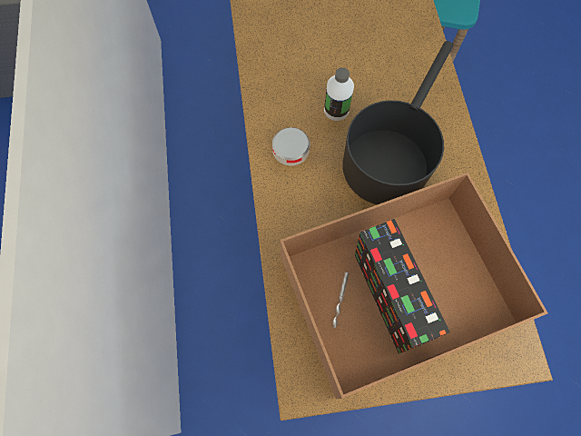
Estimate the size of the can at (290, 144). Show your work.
Physical size: about 8.9 cm
Edge pixels: (290, 127), (290, 165)
Apparent size = 165 - 127 = 38 px
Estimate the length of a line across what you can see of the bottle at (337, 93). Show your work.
Physical size: about 5.8 cm
Edge pixels: (326, 92), (352, 95)
Apparent size = sqrt((352 - 326)^2 + (95 - 92)^2) = 26 px
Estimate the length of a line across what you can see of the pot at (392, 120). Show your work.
Physical size: about 17.3 cm
Edge pixels: (354, 117), (437, 124)
Apparent size = sqrt((437 - 354)^2 + (124 - 117)^2) = 83 px
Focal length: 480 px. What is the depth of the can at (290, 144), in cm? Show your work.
Depth = focal length * physical size / apparent size = 480 * 8.9 / 38 = 112.4 cm
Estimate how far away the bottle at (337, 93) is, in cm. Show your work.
Depth = focal length * physical size / apparent size = 480 * 5.8 / 26 = 107.1 cm
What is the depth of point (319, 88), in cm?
117.8
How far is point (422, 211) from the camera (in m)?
1.060
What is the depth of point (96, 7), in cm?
116.8
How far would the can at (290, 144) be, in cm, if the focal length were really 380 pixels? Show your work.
Depth = focal length * physical size / apparent size = 380 * 8.9 / 38 = 89.0 cm
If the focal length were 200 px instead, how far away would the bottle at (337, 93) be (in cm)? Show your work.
Depth = focal length * physical size / apparent size = 200 * 5.8 / 26 = 44.6 cm
